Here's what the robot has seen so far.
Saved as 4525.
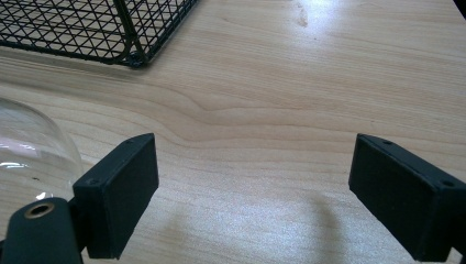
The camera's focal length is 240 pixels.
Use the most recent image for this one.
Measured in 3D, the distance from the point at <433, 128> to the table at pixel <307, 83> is 7.9 centimeters.
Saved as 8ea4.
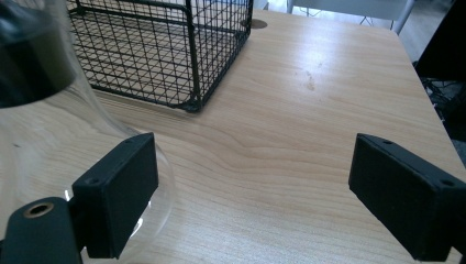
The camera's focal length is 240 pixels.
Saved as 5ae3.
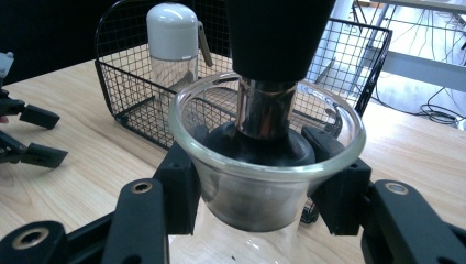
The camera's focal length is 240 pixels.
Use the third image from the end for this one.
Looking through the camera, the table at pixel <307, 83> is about 16.6 centimeters away.
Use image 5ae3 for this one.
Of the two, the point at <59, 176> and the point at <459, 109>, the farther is the point at <459, 109>.
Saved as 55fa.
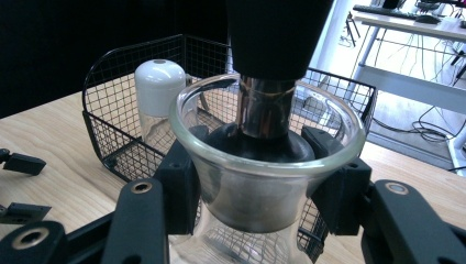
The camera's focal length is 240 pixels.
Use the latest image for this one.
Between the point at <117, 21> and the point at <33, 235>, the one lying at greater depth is the point at <117, 21>.
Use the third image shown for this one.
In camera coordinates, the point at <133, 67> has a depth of 53.4 centimeters.
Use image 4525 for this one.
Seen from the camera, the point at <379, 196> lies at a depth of 7.9 centimeters.
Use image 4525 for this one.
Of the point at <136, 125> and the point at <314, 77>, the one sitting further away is the point at <314, 77>.
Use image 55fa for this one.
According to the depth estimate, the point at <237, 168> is 5.6 centimeters from the camera.
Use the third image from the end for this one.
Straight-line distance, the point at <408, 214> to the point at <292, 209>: 10.9 centimeters.
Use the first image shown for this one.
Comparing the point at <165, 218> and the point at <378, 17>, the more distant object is the point at <378, 17>.
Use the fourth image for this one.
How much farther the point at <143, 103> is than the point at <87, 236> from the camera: 21.2 centimeters.
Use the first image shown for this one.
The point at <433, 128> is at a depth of 14.2 centimeters.
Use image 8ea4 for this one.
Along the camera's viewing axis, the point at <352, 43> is 38.8 centimeters out.
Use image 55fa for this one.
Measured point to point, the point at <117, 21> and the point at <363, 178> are 150.2 centimeters apart.
